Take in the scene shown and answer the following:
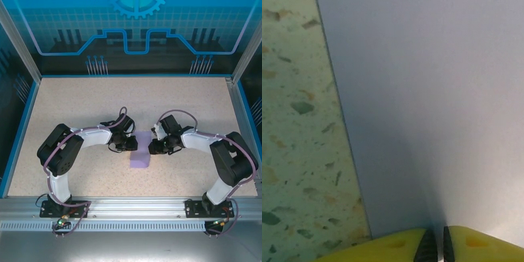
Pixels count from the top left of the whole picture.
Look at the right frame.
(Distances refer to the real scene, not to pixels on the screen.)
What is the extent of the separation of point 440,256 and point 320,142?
0.05m

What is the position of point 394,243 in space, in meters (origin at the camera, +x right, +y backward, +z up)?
(0.001, -0.078, -0.028)

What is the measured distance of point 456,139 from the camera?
0.09 metres

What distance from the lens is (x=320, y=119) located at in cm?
7.2

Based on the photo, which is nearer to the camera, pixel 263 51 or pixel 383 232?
pixel 263 51

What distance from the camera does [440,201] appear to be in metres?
0.09

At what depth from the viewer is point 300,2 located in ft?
0.21

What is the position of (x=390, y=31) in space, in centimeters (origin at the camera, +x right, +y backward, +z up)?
(0.0, -7.2, 2.3)

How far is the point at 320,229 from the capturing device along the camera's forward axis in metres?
0.08

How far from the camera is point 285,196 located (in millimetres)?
74

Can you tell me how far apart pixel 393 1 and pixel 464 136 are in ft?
0.13

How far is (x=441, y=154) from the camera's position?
0.278 ft

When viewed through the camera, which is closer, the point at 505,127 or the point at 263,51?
the point at 263,51

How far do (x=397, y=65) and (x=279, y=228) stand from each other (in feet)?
0.15

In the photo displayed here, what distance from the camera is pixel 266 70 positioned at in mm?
66

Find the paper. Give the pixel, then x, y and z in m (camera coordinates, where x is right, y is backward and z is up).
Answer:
(485, 70), at (0.025, -0.082, 0.016)
